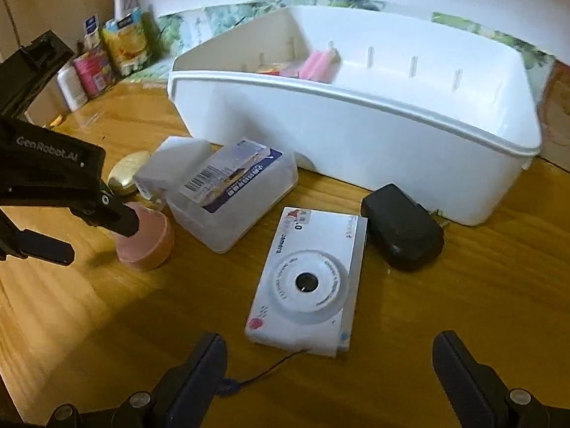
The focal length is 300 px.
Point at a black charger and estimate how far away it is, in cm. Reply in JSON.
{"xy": [403, 228], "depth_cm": 18.4}
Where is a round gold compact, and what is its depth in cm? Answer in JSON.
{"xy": [128, 167], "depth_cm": 23.7}
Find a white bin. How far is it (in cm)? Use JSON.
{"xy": [376, 142], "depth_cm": 18.4}
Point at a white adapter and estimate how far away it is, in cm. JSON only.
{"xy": [170, 162], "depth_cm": 21.6}
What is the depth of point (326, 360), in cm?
16.4
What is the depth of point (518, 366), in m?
0.16
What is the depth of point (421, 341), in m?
0.17
